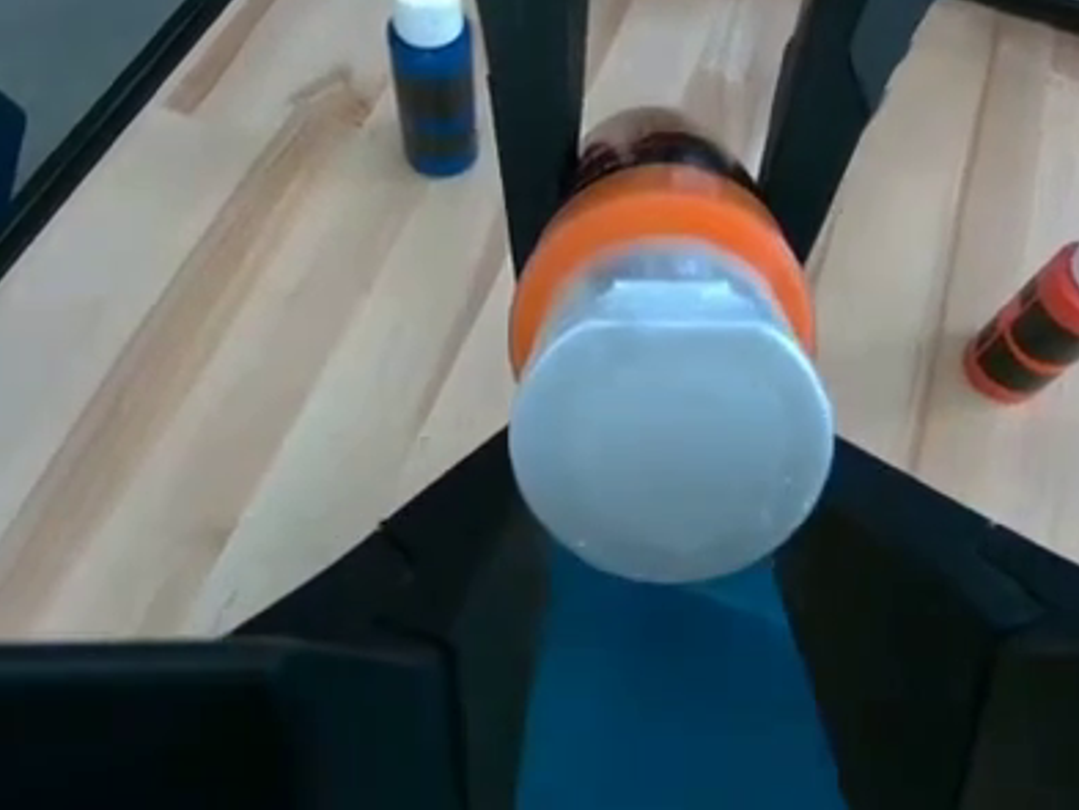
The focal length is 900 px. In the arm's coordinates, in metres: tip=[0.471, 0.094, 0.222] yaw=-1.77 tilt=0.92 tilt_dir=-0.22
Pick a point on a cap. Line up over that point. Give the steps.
Cap: at (674, 426)
Spot straight below the gripper: (678, 460)
Gap right in the picture: about -0.005 m
Gap up in the picture: about -0.012 m, after correcting for the viewing angle (in raw pixels, the point is above the landing spot)
Picture right, in the arm's axes = (cos(yaw), sin(yaw)) = (cos(-1.77), sin(-1.77)) = (-0.198, -0.980)
Picture up, in the arm's axes = (-sin(yaw), cos(yaw)) = (0.980, -0.198)
Move = gap right * picture right + gap up * picture up = -0.005 * (-0.198, -0.980) + (-0.012) * (0.980, -0.198) = (-0.011, 0.007) m
Goal = tip + move = (0.471, 0.094) + (-0.011, 0.007) = (0.460, 0.101) m
Distance to move = sqrt((-0.011)^2 + 0.007^2) = 0.013 m
Lined up before the move (within 0.02 m)? 0.013 < 0.02, so yes
